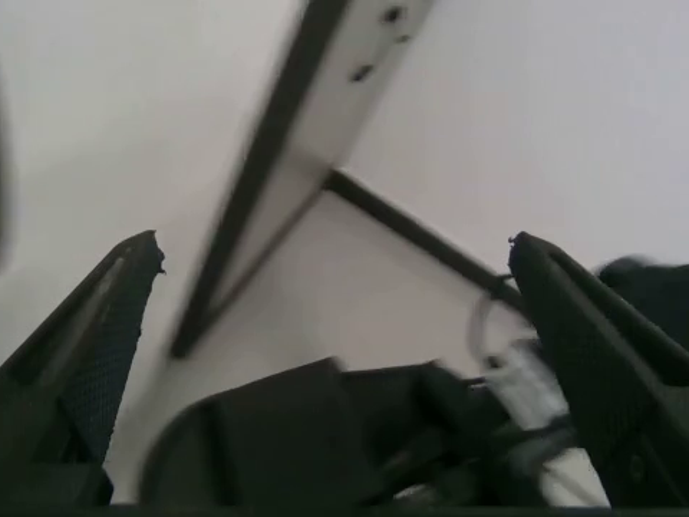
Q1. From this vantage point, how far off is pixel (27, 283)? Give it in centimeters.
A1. I'd estimate 26.5 centimeters.

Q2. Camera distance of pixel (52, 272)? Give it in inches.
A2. The depth is 10.6 inches.

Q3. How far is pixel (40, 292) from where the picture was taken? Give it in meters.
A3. About 0.267 meters from the camera.

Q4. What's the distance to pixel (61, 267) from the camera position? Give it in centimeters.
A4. Pixel (61, 267) sits about 27.2 centimeters away.

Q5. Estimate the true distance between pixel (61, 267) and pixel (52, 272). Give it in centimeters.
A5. Around 0.5 centimeters, point to point.

